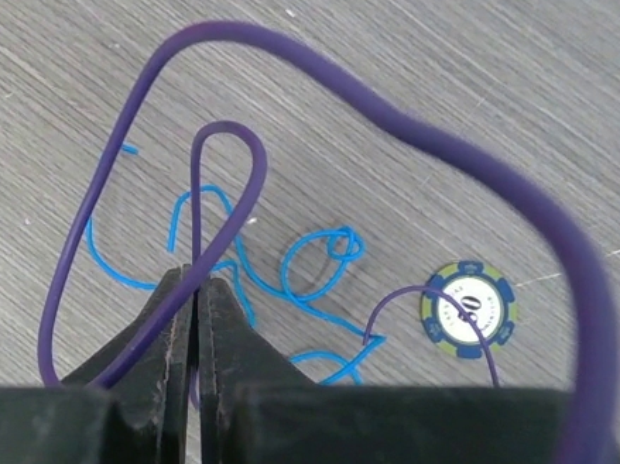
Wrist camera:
Question: What's the depth to the surface at x=497, y=9?
Answer: around 28.1 cm

Question: Need the closer of the surface at x=43, y=210 and the surface at x=506, y=138 to the camera.
Answer: the surface at x=43, y=210

Question: How far is the surface at x=448, y=21 from the surface at x=168, y=98?
Answer: around 12.6 cm

Question: How far into the scene is the surface at x=264, y=195, counting from the camera?
Answer: around 25.4 cm

Question: Now find how far the surface at x=76, y=137 is from the surface at x=43, y=210.
Answer: around 3.3 cm

